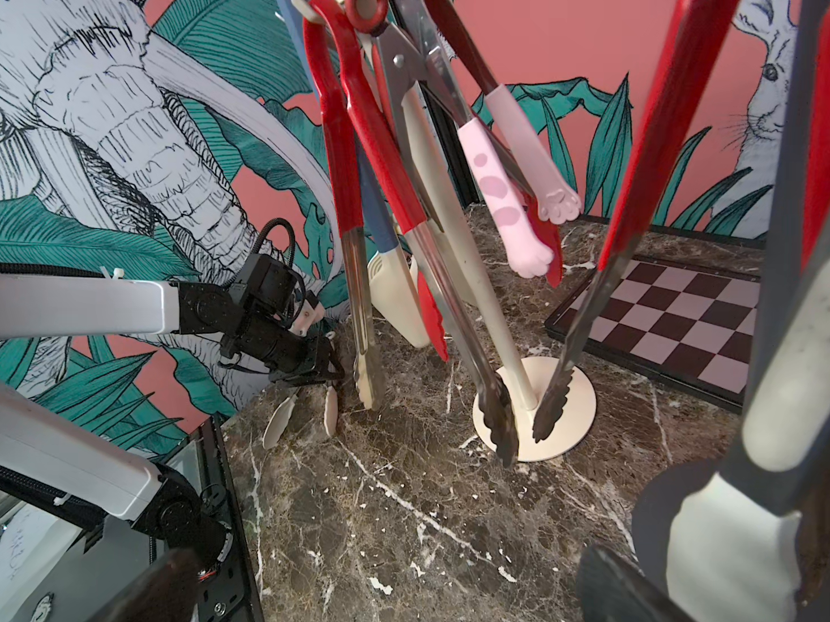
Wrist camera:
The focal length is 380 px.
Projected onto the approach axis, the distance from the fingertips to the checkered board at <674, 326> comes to 0.314 meters.
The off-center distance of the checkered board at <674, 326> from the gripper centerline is 0.312 meters to the right.
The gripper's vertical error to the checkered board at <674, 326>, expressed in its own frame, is 0.074 meters down.
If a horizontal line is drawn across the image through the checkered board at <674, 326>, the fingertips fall below it.
